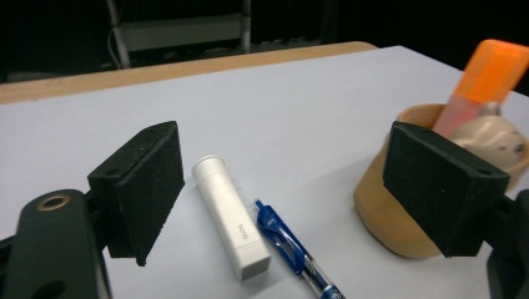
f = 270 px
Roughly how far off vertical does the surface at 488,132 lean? ~61°
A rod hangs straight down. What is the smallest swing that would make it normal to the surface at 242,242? ~7°
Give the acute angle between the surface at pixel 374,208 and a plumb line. ~10°
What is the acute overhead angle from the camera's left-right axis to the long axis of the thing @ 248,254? ~62°
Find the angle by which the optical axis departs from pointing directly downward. ~51°
